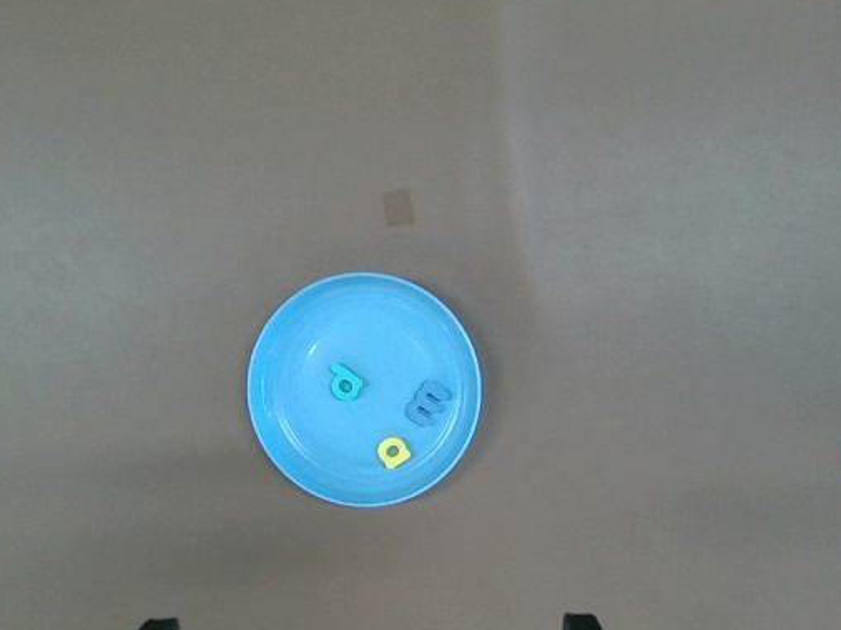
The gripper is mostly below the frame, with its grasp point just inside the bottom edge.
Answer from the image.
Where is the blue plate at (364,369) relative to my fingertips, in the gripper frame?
left 3.4 cm, up 4.0 cm, forward 39.9 cm
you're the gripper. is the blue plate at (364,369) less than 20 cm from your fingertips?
nope
